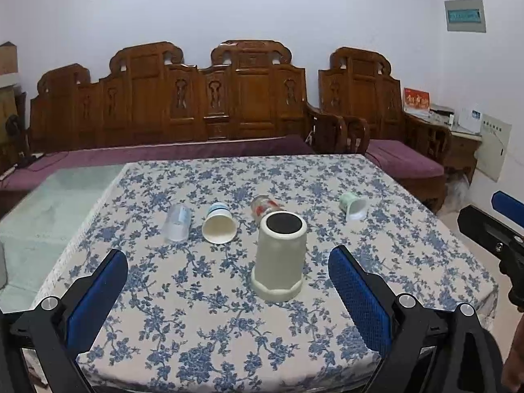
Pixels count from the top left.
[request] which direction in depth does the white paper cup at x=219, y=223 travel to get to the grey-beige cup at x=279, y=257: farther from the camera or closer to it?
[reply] closer
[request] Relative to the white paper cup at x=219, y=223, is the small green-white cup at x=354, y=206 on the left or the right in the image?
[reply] right
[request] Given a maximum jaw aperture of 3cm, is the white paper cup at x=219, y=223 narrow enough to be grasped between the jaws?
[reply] No.
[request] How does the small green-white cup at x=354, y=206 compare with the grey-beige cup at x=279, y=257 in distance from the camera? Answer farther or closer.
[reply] farther
